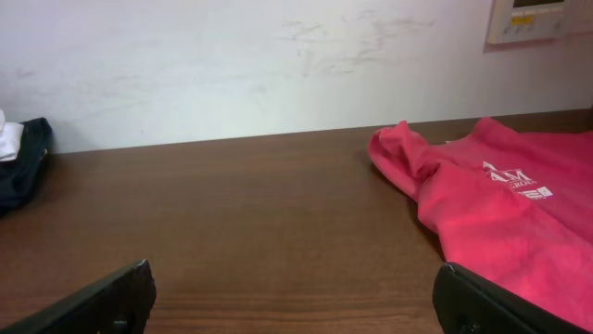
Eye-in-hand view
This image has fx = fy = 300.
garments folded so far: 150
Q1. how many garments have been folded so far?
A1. 150 garments have been folded so far.

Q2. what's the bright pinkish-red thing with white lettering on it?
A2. it's a piece of fabric that looks like a shirt.

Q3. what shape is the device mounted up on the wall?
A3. it looks like a rectangular box, though part of it is cut off.

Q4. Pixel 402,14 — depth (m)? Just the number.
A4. 0.535

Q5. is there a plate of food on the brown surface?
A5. no, there isn't

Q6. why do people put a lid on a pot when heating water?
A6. it keeps the heat in so the water boils faster.

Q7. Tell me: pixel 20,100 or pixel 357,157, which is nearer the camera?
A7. pixel 357,157

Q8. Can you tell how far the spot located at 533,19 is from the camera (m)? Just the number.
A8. 0.535

